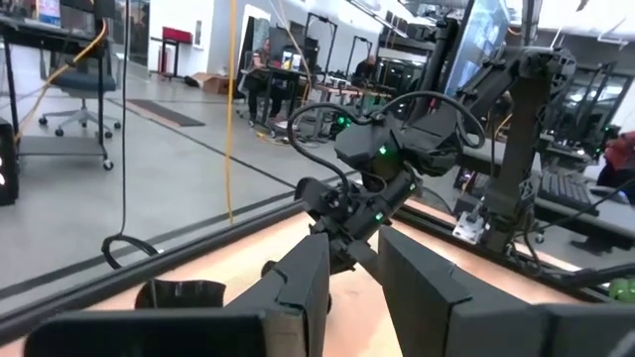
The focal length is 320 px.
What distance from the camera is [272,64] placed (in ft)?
14.368

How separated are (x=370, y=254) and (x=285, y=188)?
269.5 cm

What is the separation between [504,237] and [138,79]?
699.7cm

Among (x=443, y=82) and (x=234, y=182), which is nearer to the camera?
(x=443, y=82)

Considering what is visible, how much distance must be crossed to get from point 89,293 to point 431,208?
2.448 feet

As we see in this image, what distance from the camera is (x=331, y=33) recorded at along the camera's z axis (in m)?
5.227

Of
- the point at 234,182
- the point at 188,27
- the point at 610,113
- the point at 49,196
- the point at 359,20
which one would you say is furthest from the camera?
the point at 188,27

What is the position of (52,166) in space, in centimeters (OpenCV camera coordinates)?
(-201.2, -11.8, 238.6)

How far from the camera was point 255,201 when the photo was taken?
262.9 centimetres

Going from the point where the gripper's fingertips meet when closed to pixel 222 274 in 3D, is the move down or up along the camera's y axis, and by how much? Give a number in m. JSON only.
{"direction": "down", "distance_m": 0.109}

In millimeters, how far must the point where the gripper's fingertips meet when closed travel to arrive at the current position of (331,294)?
373

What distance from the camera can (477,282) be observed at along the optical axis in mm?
67

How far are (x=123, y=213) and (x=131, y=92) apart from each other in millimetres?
3983

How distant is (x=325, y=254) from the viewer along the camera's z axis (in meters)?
0.087

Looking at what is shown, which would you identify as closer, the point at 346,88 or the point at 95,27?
the point at 95,27

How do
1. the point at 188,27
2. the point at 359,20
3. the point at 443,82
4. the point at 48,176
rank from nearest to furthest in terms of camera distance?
the point at 443,82 < the point at 48,176 < the point at 359,20 < the point at 188,27

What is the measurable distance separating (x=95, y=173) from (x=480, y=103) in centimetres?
279.7

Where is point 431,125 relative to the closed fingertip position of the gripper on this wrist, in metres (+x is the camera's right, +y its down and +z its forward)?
(0.141, -0.096, 0.327)

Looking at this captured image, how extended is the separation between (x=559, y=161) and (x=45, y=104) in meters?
5.371

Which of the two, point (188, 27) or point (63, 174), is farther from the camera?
point (188, 27)

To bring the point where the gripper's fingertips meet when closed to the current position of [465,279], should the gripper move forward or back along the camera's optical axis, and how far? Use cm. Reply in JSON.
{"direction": "back", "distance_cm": 4.2}

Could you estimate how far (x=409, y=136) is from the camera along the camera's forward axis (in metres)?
0.421

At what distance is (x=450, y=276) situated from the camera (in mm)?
69

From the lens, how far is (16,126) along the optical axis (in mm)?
2318

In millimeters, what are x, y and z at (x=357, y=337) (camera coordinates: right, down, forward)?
(46, 191, 391)

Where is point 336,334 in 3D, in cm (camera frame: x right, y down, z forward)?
(2.0, 18.5, 38.7)

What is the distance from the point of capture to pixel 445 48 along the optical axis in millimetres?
1066
